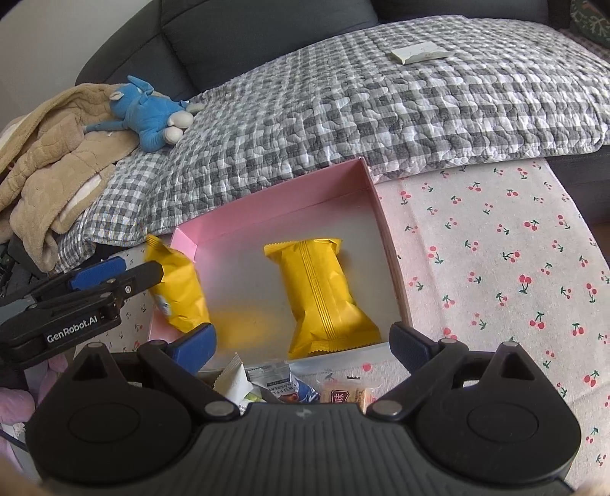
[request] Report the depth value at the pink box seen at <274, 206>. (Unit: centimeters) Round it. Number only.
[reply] 33
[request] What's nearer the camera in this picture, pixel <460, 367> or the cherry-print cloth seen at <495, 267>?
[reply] pixel <460, 367>
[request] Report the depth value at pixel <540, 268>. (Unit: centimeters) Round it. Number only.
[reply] 19
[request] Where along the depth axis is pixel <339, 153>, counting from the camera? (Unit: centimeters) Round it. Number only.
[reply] 31
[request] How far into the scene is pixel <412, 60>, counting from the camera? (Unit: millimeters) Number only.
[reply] 301
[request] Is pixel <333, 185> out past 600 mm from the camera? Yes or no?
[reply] No.
